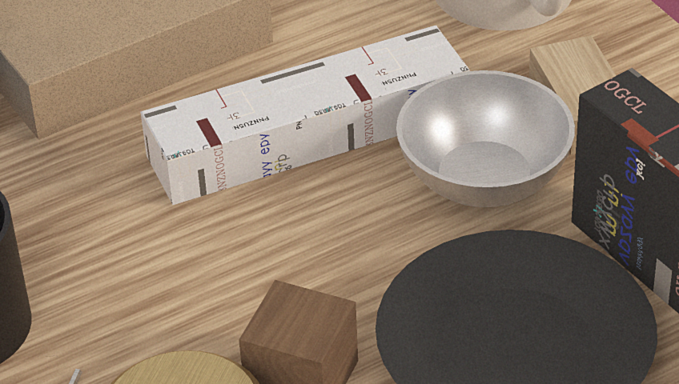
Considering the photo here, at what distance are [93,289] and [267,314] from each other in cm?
12.8

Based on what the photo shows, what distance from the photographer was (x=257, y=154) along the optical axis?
3.698ft

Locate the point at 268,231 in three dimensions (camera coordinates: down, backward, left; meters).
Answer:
(0.022, -1.108, 0.040)

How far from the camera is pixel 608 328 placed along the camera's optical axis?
1.033m

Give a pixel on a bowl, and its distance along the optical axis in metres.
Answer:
[485, 137], 1.152 metres

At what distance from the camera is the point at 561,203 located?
1.116 metres

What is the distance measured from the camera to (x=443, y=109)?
114.7 centimetres

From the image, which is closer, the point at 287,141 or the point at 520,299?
the point at 520,299

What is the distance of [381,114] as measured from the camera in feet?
3.760

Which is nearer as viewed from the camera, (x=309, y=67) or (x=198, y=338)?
(x=198, y=338)

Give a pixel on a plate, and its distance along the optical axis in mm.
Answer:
(516,314), 1049 mm

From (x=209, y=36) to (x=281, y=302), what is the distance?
25.2 centimetres

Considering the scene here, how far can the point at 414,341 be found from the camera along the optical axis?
1.028m

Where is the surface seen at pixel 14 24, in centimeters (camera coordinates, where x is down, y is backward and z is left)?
(-10.1, -118.6, 19.6)

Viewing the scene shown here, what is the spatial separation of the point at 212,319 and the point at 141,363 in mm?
78

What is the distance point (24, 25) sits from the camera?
46.65 inches

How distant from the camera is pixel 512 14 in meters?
1.225

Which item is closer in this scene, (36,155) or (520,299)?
(520,299)

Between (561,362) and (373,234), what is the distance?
0.141m
